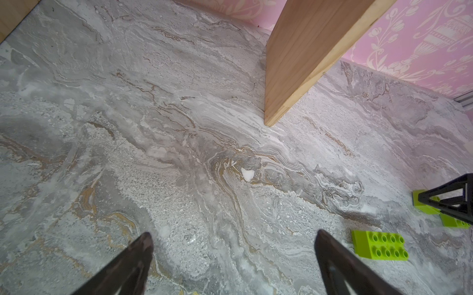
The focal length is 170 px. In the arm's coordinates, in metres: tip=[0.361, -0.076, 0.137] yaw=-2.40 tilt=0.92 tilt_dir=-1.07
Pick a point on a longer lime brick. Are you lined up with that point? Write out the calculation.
Longer lime brick: pixel (380, 246)
Spot straight below the gripper: (204, 230)
Error right in the picture ≈ 0.234 m
Error up in the picture ≈ -0.020 m
Picture right, in the arm's axes = (cos(yaw), sin(yaw)) = (cos(-2.40), sin(-2.40)) = (-0.737, -0.675)
Picture up, in the arm's axes = (-sin(yaw), cos(yaw)) = (0.675, -0.737)
Move = error right × picture right + error up × picture up = 0.234 × (-0.737, -0.675) + (-0.020) × (0.675, -0.737) = (-0.186, -0.143) m
New position = tip + move = (0.361, -0.076) + (-0.186, -0.143) = (0.175, -0.219) m
Length of the move = √((-0.186)² + (-0.143)²) = 0.235 m
Lined up (within 0.02 m)? 0.235 ≥ 0.02, so no
